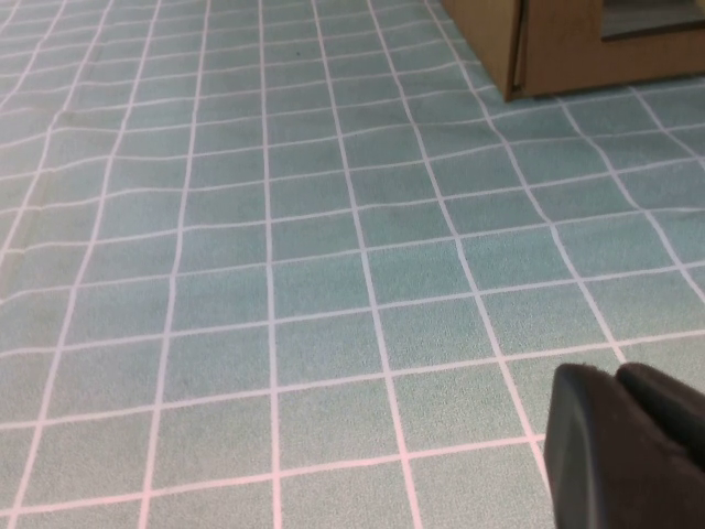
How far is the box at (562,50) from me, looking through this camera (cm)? 42.7 centimetres.
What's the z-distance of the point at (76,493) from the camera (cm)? 25.4 centimetres.
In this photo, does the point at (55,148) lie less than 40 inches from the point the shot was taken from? Yes.
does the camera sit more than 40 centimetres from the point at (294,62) Yes.
